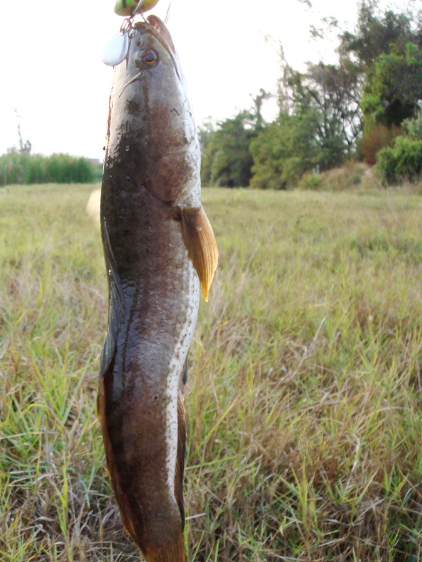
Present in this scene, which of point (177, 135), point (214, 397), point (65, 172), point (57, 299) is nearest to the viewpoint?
point (177, 135)

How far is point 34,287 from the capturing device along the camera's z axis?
3012 millimetres

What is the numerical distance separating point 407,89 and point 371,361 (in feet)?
48.1

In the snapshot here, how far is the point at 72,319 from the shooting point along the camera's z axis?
2723mm

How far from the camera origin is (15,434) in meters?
1.79

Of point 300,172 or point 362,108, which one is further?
point 300,172

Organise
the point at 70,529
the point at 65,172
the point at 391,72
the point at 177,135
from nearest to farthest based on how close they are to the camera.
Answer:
1. the point at 177,135
2. the point at 70,529
3. the point at 391,72
4. the point at 65,172

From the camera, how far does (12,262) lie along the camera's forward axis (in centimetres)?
400

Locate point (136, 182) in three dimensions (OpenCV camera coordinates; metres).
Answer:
(-0.14, -0.18, 0.95)

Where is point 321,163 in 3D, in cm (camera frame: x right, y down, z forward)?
(459, -491, 2134)

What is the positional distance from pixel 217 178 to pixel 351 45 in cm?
1202

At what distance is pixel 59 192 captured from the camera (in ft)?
45.9

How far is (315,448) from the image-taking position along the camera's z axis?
1817 mm

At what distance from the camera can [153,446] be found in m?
0.96

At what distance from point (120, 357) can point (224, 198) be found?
954 centimetres

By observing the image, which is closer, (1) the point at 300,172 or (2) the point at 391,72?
(2) the point at 391,72

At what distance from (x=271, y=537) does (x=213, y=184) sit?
26899 mm

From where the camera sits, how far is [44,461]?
1718 mm

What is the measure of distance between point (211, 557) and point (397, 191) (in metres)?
11.3

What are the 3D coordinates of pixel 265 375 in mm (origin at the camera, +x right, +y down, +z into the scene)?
(252, 439, 2375)

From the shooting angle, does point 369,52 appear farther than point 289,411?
Yes

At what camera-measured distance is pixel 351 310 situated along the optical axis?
299 cm

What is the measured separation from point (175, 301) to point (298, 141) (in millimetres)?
22408
